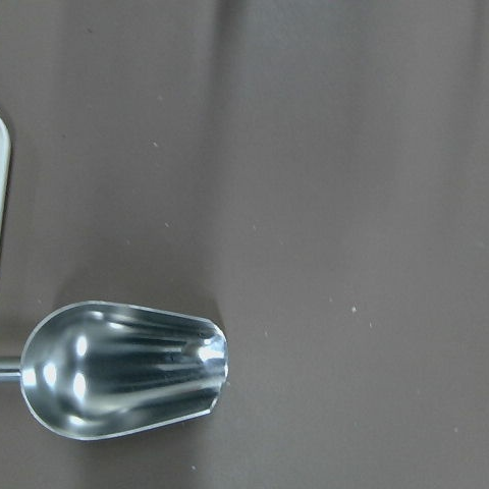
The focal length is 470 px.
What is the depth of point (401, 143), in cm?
36.6
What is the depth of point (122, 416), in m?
0.34
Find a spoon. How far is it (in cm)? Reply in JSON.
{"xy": [104, 369], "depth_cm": 34.7}
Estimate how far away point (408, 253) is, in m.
0.36
